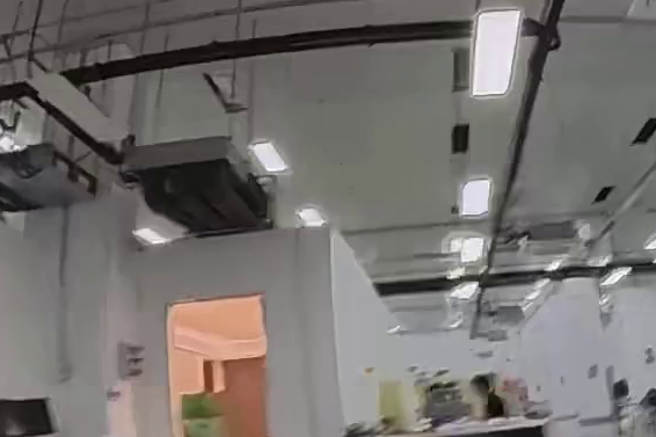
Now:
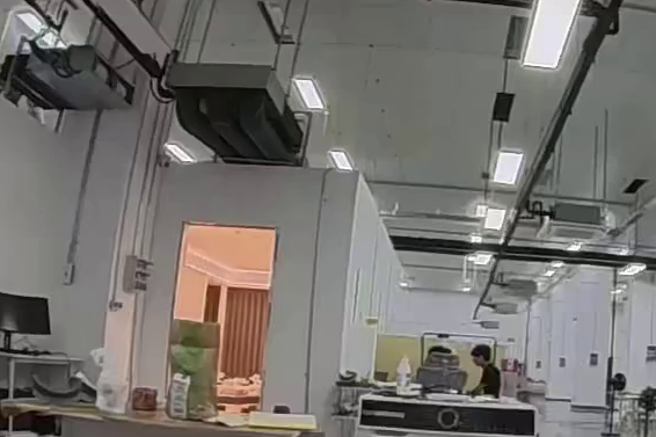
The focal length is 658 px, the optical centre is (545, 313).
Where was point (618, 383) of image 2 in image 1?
[621, 390]
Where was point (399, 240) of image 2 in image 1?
[382, 286]
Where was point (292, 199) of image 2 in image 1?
[271, 263]
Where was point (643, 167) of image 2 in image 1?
[608, 174]
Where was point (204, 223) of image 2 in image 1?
[187, 300]
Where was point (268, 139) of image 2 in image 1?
[236, 208]
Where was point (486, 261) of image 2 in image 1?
[470, 293]
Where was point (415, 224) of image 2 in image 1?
[395, 267]
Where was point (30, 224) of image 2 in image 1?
[16, 327]
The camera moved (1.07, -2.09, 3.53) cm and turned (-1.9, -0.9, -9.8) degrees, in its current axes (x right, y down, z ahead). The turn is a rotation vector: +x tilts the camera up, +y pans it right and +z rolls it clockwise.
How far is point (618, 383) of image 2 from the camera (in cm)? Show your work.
Match in image 1: (621, 390)
Lens distortion: small
Without the rotation = (621, 390) rotated by (1.9, 0.9, 9.8) degrees = (619, 381)
Disparity in y = 381 - 383 = -2 px, too small to triangulate
Depth: about 840.8 cm
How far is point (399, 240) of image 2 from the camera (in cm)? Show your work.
Match in image 1: (382, 286)
Lens distortion: small
Without the rotation = (382, 286) rotated by (1.9, 0.9, 9.8) degrees = (401, 238)
Disparity in x = 401 - 399 = 2 px, too small to triangulate
Depth: about 867.8 cm
